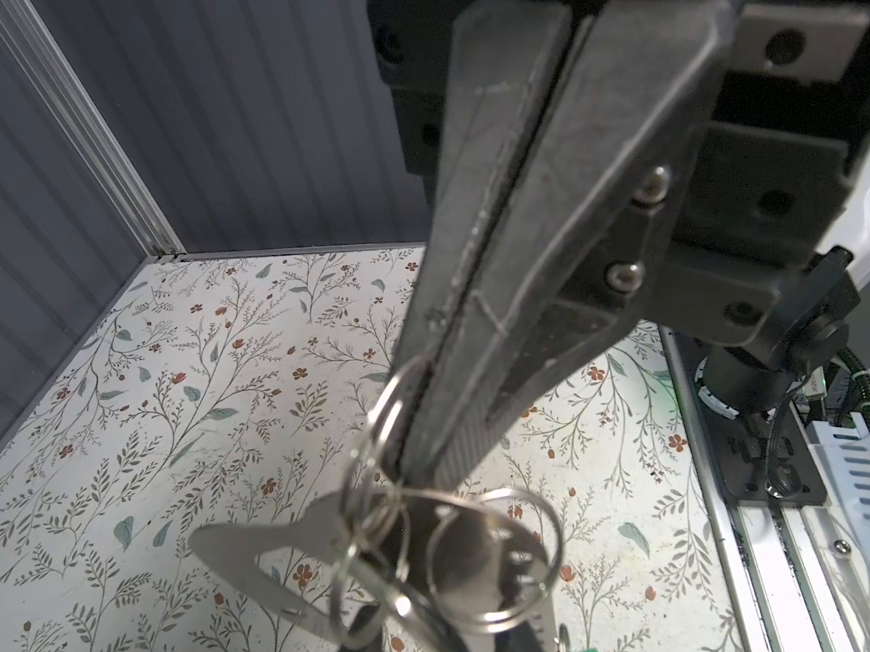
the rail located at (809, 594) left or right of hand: Right.
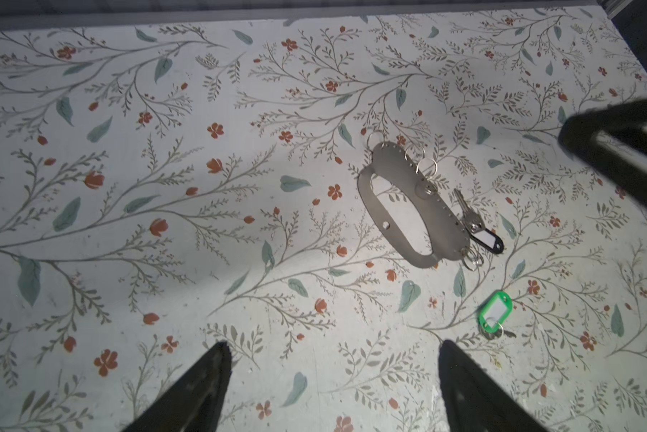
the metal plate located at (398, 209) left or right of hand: Right.
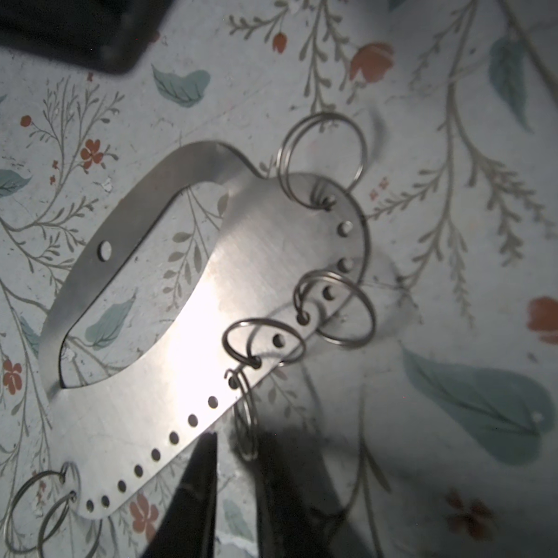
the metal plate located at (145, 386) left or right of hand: Left.
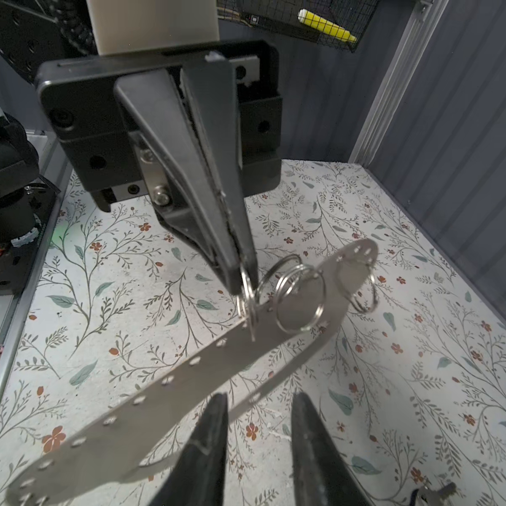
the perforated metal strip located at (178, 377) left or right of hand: Left.
